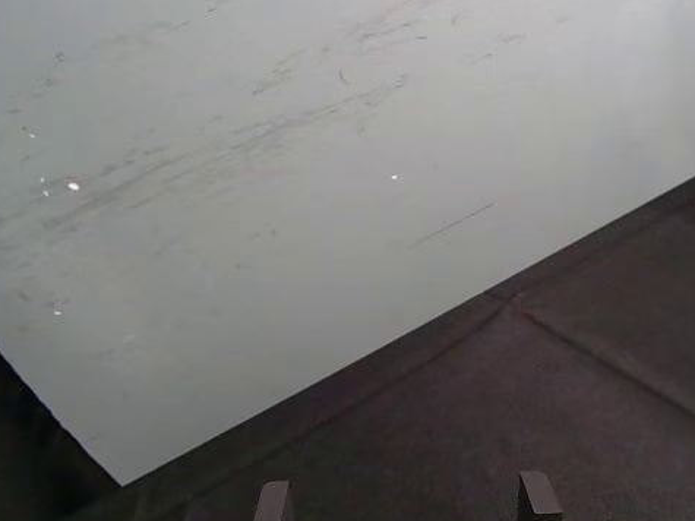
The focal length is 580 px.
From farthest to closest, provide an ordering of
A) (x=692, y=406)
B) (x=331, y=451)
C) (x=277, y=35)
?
1. (x=277, y=35)
2. (x=331, y=451)
3. (x=692, y=406)

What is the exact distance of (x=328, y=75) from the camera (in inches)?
24.79

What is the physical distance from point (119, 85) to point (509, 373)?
48.0 cm

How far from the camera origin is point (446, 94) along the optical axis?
650mm

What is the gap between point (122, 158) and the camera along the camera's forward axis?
24.58 inches

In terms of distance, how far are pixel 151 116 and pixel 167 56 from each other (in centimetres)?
6.3

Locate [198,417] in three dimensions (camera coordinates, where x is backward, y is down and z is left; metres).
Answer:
(-0.688, 0.185, 0.175)

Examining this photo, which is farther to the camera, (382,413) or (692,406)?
(382,413)

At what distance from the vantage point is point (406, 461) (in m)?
0.403

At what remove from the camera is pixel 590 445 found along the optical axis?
1.114 ft

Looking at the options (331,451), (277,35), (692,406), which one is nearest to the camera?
(692,406)

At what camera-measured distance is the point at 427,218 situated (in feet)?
2.230

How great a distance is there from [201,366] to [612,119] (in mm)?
578

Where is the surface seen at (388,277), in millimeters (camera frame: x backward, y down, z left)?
(-688, 20, -49)

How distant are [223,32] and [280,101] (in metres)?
0.088

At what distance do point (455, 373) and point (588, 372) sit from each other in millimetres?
111

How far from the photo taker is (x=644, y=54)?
0.687 m

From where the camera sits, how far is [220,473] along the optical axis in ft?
1.631

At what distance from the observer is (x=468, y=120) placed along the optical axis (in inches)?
25.99

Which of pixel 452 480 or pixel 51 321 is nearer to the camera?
pixel 452 480

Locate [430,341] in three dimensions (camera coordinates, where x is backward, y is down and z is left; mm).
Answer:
(-535, 76, -78)

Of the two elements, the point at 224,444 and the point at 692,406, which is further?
the point at 224,444

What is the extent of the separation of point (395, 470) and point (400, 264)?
321 millimetres
